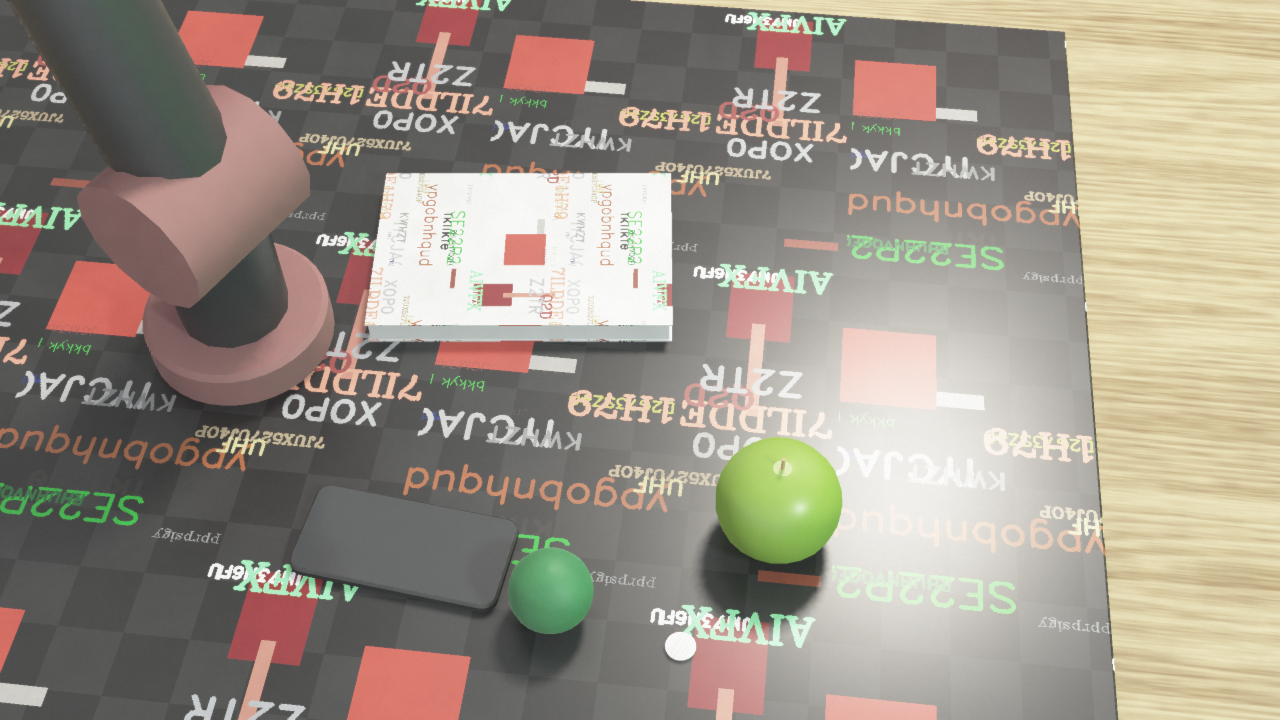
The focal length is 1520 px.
Q: 2.1 m — is the coin seen at <680, 646> closer than that to the camera?
A: yes
Q: 0.4 m — is the ball seen at <550, 590> closer than that to the camera?
A: no
Q: 3 m — is point <474, 240> closer than that to the camera?
A: yes
Q: 1.7 m — is point <459, 232> closer than that to the camera?
A: yes
